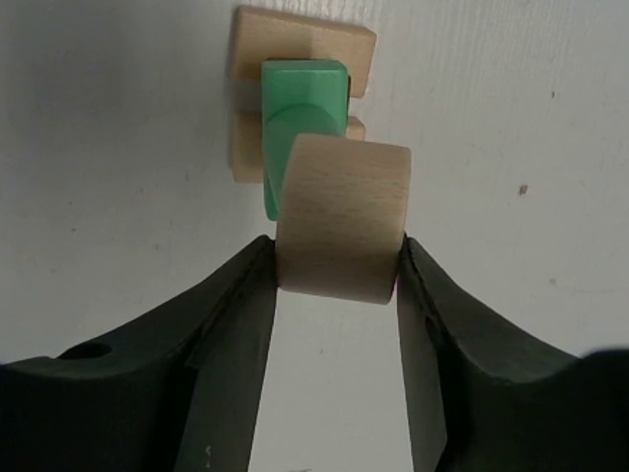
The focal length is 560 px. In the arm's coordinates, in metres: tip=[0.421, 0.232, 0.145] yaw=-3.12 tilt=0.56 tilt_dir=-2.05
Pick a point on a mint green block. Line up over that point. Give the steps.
Mint green block: at (304, 91)
Going straight down, the gripper lands at: (336, 247)
Offset right in the picture ≈ 0.007 m, ignoring height (the point only appears left of the landing spot because of the viewpoint)
Offset up in the picture ≈ 0.026 m
Picture right, in the arm's axes = (cos(yaw), sin(yaw)) = (cos(-3.12), sin(-3.12)) = (-1.000, -0.022)
Picture up, in the arm's axes = (-sin(yaw), cos(yaw)) = (0.022, -1.000)
Move = offset right × picture right + offset up × picture up = 0.007 × (-1.000, -0.022) + 0.026 × (0.022, -1.000) = (-0.006, -0.026) m
New position = tip + move = (0.421, 0.232) + (-0.006, -0.026) = (0.415, 0.206) m
Distance to move = √((-0.006)² + (-0.026)²) = 0.027 m
Lined up before moving (within 0.02 m)? 0.027 ≥ 0.02, so no
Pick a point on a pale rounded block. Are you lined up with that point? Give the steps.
Pale rounded block: at (346, 187)
Going straight down, the gripper lands at: (336, 247)
Offset right in the picture ≈ 0.001 m
Offset up in the picture ≈ 0.020 m
Picture right, in the arm's axes = (cos(yaw), sin(yaw)) = (cos(-3.12), sin(-3.12)) = (-1.000, -0.022)
Picture up, in the arm's axes = (-sin(yaw), cos(yaw)) = (0.022, -1.000)
Move = offset right × picture right + offset up × picture up = 0.001 × (-1.000, -0.022) + 0.020 × (0.022, -1.000) = (-0.001, -0.020) m
New position = tip + move = (0.421, 0.232) + (-0.001, -0.020) = (0.420, 0.212) m
Distance to move = √((-0.001)² + (-0.020)²) = 0.02002 m
Lined up (within 0.02 m)? 0.02002 ≥ 0.02, so no
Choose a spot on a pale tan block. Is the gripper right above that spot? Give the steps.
Pale tan block: at (265, 33)
Going straight down, the gripper lands at: (336, 247)
Offset right in the picture ≈ 0.000 m
Offset up in the picture ≈ 0.040 m
Picture right, in the arm's axes = (cos(yaw), sin(yaw)) = (cos(-3.12), sin(-3.12)) = (-1.000, -0.022)
Picture up, in the arm's axes = (-sin(yaw), cos(yaw)) = (0.022, -1.000)
Move = offset right × picture right + offset up × picture up = 0.000 × (-1.000, -0.022) + 0.040 × (0.022, -1.000) = (0.001, -0.040) m
New position = tip + move = (0.421, 0.232) + (0.001, -0.040) = (0.422, 0.192) m
Distance to move = √(0.001² + (-0.040)²) = 0.040 m
Lined up (within 0.02 m)? 0.040 ≥ 0.02, so no
